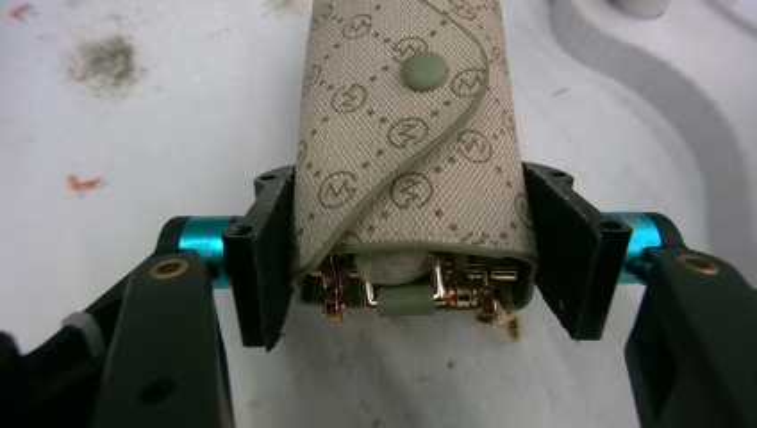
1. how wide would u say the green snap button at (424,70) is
0.011 meters
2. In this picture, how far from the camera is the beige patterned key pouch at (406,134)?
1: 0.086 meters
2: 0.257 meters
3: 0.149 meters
1
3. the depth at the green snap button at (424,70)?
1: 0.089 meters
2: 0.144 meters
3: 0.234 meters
1
